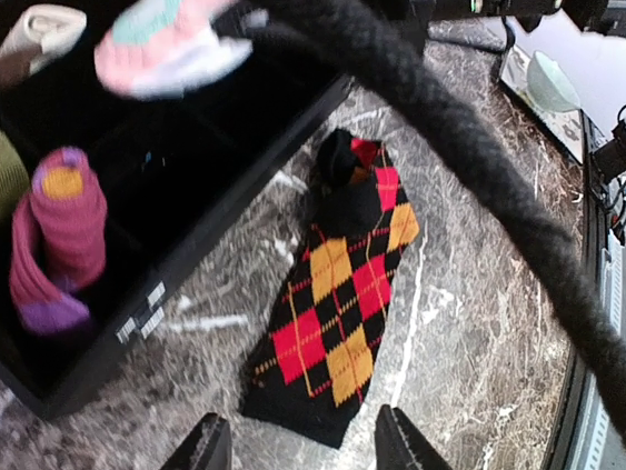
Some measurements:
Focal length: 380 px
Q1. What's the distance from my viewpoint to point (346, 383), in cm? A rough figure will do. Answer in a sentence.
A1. The range from the camera to point (346, 383) is 23 cm.

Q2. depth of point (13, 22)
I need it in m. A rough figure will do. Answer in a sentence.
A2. Point (13, 22) has a depth from the camera of 0.19 m.

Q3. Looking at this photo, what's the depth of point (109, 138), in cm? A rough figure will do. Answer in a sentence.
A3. Point (109, 138) sits 19 cm from the camera.

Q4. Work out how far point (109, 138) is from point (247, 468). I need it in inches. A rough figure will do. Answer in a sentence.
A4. The distance of point (109, 138) from point (247, 468) is about 8 in.

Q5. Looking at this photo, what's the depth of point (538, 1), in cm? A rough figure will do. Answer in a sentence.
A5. The estimated depth of point (538, 1) from the camera is 16 cm.

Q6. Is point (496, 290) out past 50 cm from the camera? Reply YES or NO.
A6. NO

